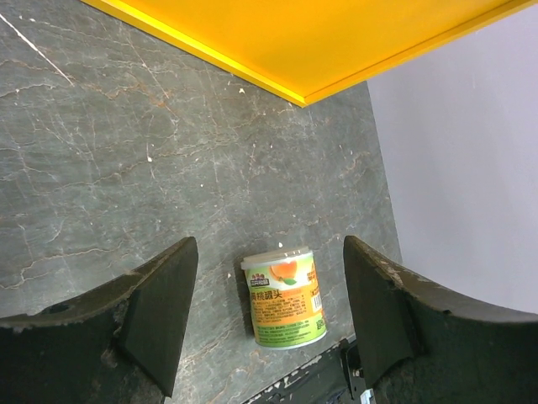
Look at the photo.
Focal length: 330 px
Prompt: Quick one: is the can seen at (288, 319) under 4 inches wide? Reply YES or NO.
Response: YES

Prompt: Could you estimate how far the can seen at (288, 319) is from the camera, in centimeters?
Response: Around 30.6 centimeters

